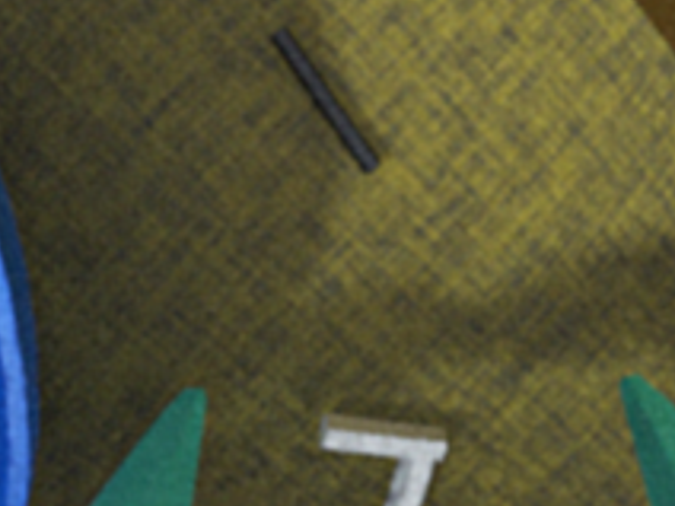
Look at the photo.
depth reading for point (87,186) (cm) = 13.0
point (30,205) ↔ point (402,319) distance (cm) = 9.4
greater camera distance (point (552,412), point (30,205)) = point (552,412)
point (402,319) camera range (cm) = 14.5
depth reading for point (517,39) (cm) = 13.7
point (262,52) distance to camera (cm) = 13.0
